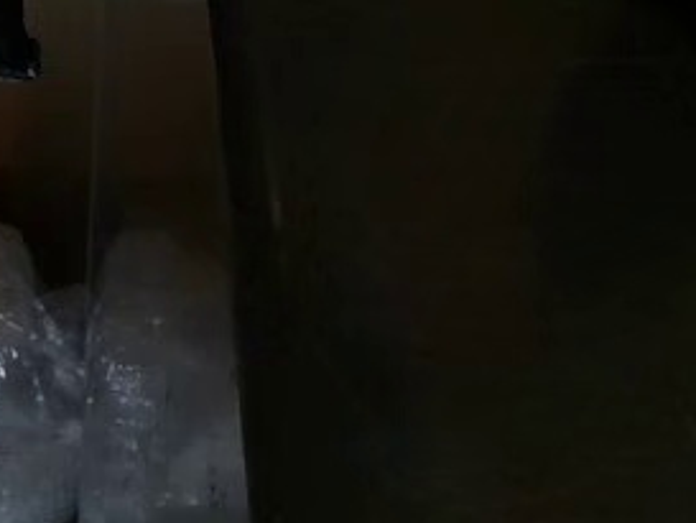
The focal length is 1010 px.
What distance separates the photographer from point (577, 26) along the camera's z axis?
97 millimetres

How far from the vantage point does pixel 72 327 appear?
0.745 m

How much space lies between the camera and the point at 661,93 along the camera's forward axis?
95mm

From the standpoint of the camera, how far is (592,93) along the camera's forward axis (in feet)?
0.304

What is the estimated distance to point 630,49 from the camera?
0.097m

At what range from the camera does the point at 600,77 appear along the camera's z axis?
0.094 metres

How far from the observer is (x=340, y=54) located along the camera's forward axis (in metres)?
0.089

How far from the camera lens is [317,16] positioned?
9.1 centimetres

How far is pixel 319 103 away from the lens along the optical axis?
85 millimetres
